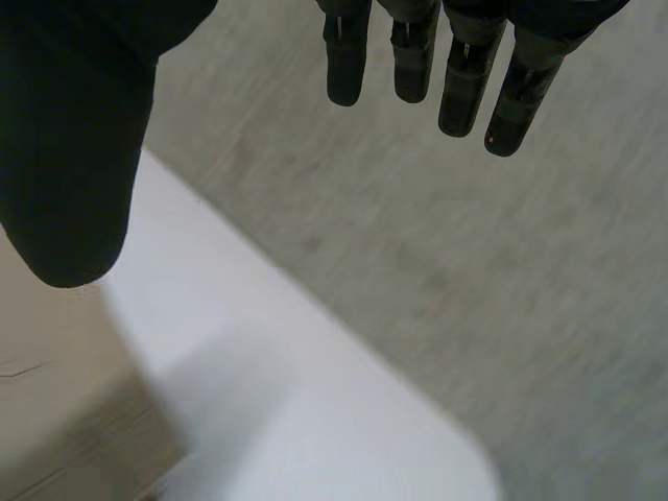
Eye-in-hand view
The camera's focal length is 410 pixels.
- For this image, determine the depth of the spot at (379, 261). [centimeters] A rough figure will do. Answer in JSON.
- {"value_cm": 65}
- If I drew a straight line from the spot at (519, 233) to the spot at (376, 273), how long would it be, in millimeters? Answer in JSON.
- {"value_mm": 218}
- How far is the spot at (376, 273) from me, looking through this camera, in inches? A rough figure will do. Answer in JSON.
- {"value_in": 26}
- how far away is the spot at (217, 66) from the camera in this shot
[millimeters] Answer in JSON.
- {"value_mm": 649}
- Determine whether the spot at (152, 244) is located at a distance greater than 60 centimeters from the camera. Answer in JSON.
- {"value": false}
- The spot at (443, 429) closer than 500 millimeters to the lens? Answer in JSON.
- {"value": false}
